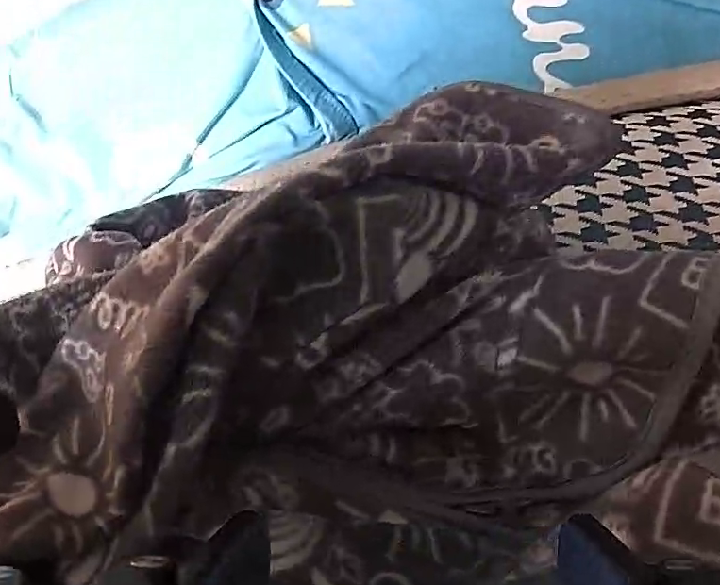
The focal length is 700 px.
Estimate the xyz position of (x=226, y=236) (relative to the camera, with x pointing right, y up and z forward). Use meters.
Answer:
(-0.035, 0.015, 0.183)

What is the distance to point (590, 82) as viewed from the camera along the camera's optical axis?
0.400 m

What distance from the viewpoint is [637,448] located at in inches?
8.31

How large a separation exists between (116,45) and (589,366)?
0.394 metres

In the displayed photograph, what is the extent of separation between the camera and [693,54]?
37.4 cm

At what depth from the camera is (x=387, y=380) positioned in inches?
8.34

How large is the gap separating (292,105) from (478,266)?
267mm

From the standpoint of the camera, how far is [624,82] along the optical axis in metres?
0.387

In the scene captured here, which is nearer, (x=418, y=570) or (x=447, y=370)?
(x=418, y=570)

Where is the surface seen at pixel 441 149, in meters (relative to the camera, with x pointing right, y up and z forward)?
(0.023, 0.042, 0.200)

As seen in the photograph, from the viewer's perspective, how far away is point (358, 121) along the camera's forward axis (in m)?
0.438

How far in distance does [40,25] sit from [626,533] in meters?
0.522

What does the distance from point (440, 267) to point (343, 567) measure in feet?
0.291

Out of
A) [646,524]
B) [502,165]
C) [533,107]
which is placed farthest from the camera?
[533,107]

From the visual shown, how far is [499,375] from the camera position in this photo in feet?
0.707

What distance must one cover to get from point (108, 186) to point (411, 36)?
24.3 centimetres

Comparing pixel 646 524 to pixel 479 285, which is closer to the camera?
pixel 646 524

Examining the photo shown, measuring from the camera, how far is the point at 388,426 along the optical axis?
0.218m

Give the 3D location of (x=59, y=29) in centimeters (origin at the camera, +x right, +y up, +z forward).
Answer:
(-22.3, 19.8, 46.2)

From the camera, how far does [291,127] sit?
44.9 centimetres

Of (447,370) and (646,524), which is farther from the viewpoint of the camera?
(447,370)

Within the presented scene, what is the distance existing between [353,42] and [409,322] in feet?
0.875

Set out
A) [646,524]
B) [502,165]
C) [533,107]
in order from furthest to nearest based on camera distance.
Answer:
[533,107] → [502,165] → [646,524]
